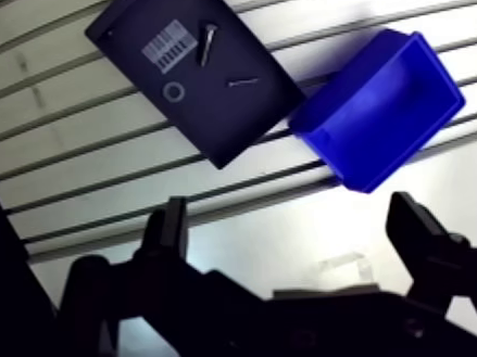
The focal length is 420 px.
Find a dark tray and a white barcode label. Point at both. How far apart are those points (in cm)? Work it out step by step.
Dark tray: at (225, 123), depth ≈ 46.2 cm
White barcode label: at (167, 46), depth ≈ 42.8 cm
Offset in the image plane ≈ 10.0 cm
Depth offset = 46.2 − 42.8 = 3.4 cm
Straight-line distance = √(offset in the image plane² + depth offset²) = √(10.0² + 3.4²) = 10.6 cm
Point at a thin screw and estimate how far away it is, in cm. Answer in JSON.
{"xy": [243, 81], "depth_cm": 44.1}
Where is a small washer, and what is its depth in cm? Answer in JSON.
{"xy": [175, 91], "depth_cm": 44.7}
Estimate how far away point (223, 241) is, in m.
0.521
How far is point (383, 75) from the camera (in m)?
0.450
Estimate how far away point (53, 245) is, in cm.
53.8
